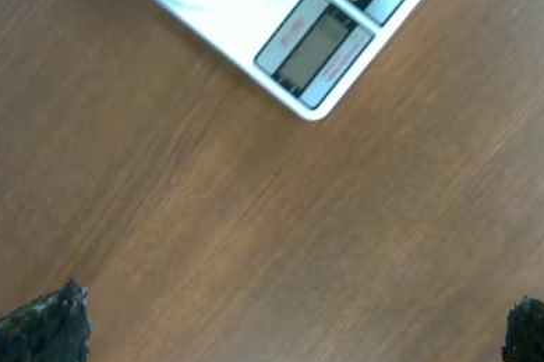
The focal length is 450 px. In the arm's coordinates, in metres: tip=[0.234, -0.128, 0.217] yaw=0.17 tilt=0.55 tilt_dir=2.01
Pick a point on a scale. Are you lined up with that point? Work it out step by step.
Scale: at (301, 38)
Going straight down, the gripper lands at: (354, 230)
Offset right in the image ≈ -0.034 m
Offset up in the image ≈ 0.132 m
Image right, in the arm's axes = (cos(yaw), sin(yaw)) = (cos(0.17), sin(0.17)) = (0.986, 0.169)
Image up, in the arm's axes = (-sin(yaw), cos(yaw)) = (-0.169, 0.986)
Move = offset right × image right + offset up × image up = -0.034 × (0.986, 0.169) + 0.132 × (-0.169, 0.986) = (-0.056, 0.124) m
Target = tip + move = (0.234, -0.128) + (-0.056, 0.124) = (0.178, -0.004) m
Distance to move = √((-0.056)² + 0.124²) = 0.136 m
Lined up (within 0.02 m)? 0.136 ≥ 0.02, so no
